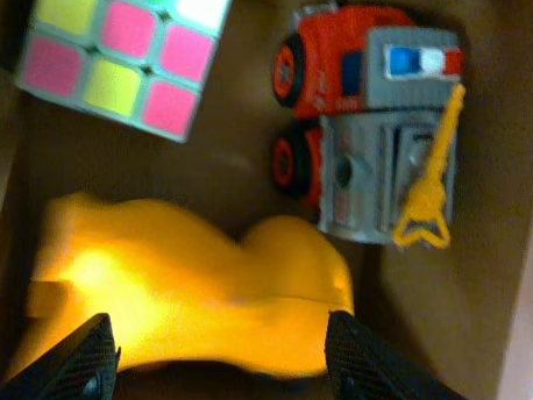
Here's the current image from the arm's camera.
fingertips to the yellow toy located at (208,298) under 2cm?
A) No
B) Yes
A

